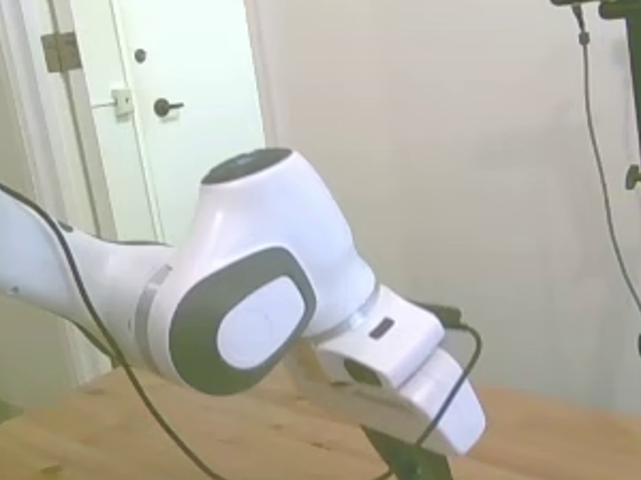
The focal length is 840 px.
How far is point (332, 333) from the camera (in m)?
0.61
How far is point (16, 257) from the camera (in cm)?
57.0
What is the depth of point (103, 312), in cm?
61.6
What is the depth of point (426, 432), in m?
0.63
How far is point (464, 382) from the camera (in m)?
0.61
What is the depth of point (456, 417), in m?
0.60
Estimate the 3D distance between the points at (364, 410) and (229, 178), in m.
0.23
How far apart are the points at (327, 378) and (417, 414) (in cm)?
7.2
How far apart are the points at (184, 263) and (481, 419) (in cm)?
24.6
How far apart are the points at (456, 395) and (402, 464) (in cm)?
14.9
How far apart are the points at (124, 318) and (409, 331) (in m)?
0.20
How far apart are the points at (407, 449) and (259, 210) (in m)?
0.25
